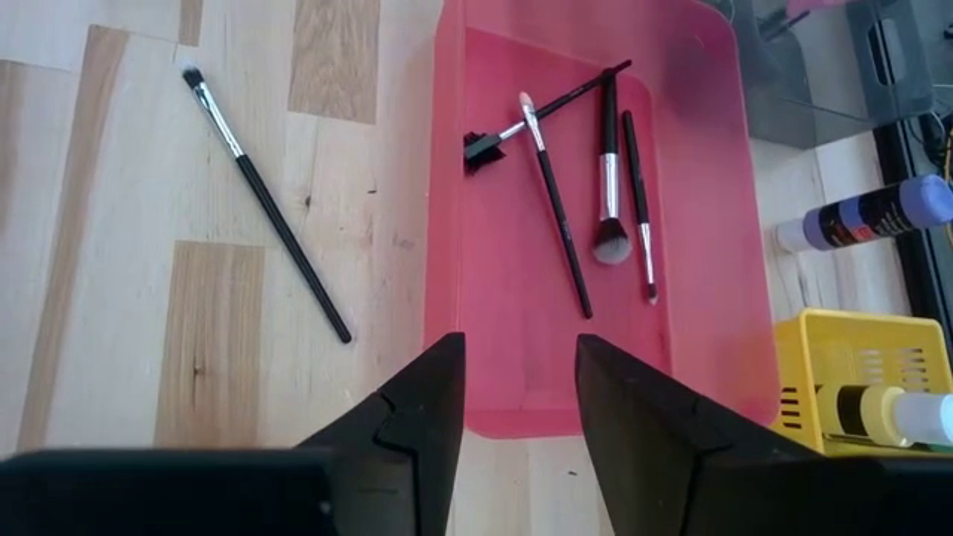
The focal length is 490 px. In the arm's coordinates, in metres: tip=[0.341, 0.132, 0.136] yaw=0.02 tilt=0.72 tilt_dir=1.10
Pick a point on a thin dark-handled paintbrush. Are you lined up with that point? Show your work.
Thin dark-handled paintbrush: at (194, 76)
Where the gripper would land if lowered straight down: (385, 377)
Error right in the picture ≈ -0.103 m
Error up in the picture ≈ 0.139 m
Picture right, in the arm's axes = (cos(yaw), sin(yaw)) = (cos(0.02), sin(0.02)) = (1.000, 0.020)
Picture up, in the arm's axes = (-sin(yaw), cos(yaw)) = (-0.020, 1.000)
Move = error right · picture right + error up · picture up = -0.103 · (1.000, 0.020) + 0.139 · (-0.020, 1.000) = (-0.106, 0.137) m
New position = tip + move = (0.341, 0.132) + (-0.106, 0.137) = (0.235, 0.269) m
Length of the move = √((-0.106)² + 0.137²) = 0.173 m
Lined up (within 0.02 m)? 0.173 ≥ 0.02, so no
